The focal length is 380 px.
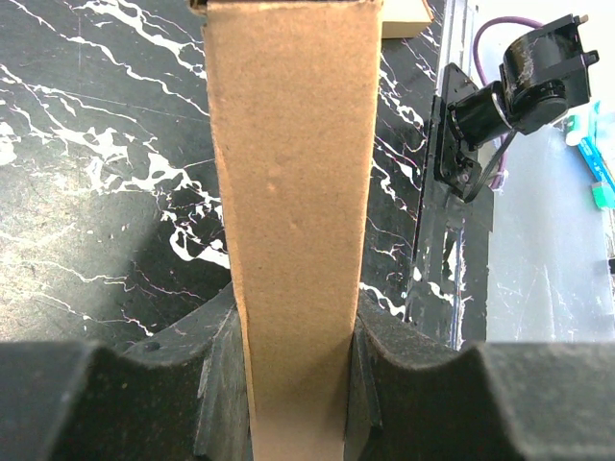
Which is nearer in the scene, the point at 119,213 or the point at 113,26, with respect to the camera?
the point at 119,213

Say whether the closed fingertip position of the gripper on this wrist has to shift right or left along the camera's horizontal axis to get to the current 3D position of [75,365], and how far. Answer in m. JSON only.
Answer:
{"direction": "left", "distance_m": 0.020}

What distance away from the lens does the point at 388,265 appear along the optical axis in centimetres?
34.7

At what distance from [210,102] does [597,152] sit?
896mm

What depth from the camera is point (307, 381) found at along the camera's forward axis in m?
0.109

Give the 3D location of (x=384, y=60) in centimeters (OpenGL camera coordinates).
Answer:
(9.7, 20.0, -43.2)

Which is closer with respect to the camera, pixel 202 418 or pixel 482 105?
pixel 202 418

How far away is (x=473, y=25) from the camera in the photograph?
60.8 cm

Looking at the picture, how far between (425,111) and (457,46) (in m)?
0.185

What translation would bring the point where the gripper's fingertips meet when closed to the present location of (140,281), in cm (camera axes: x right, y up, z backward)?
(-9.3, -1.0, -7.2)

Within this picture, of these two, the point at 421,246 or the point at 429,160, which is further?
the point at 429,160

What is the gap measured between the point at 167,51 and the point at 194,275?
0.165 meters

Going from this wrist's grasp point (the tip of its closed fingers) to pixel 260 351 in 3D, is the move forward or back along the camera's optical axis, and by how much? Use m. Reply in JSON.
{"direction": "back", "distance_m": 0.046}

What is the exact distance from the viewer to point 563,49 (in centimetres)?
35.9

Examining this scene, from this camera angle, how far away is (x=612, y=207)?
0.750 meters

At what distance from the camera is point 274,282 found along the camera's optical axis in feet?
0.303

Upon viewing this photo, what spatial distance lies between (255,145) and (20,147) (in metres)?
0.195

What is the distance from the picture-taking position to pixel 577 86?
361 mm

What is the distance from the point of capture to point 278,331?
0.100 meters

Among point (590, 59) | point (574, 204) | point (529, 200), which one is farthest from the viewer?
point (574, 204)

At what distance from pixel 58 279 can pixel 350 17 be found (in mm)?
202

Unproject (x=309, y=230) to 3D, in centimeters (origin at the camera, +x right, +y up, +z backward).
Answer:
(0.2, 0.1, -8.5)

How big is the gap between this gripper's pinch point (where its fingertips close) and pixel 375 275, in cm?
19.7

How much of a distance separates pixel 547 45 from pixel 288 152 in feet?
1.373

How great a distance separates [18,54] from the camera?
0.707ft

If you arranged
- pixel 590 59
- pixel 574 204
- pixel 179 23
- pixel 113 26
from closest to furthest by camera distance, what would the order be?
pixel 113 26, pixel 179 23, pixel 590 59, pixel 574 204

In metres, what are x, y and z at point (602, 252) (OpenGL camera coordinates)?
(0.560, -0.035, -0.689)
